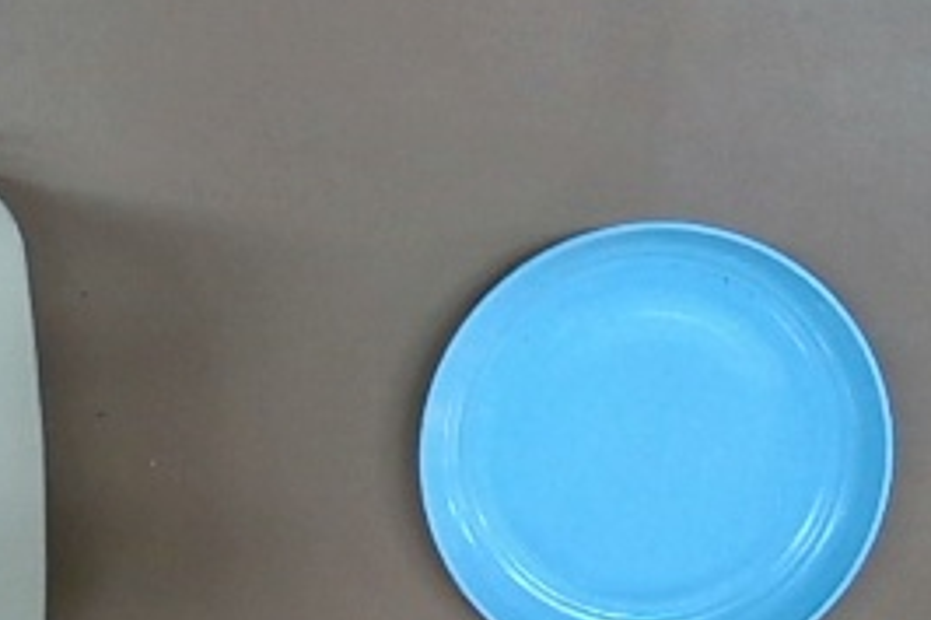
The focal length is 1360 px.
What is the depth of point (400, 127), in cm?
57.2
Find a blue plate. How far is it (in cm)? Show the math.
Pixel: (656, 446)
Edges: (493, 290), (817, 615)
Apparent size = sqrt((817 - 493)**2 + (615 - 290)**2) = 459 px
Real size ~ 19.7 cm
Distance = focal length * real size / apparent size = 1360 * 19.7 / 459 = 58.4 cm
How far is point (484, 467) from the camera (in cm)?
58.2
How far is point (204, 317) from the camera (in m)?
0.582
